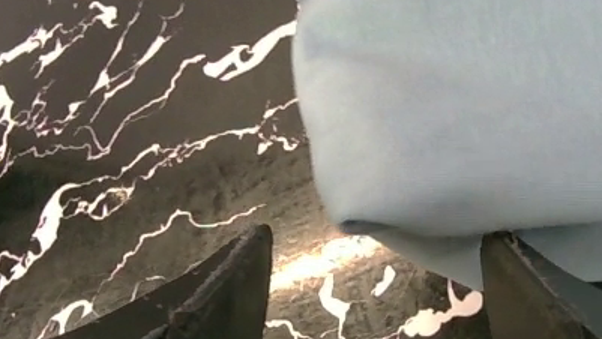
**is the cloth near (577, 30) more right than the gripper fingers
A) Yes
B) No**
A)

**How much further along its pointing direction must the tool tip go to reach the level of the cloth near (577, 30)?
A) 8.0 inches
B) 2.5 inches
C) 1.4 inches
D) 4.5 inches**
C)

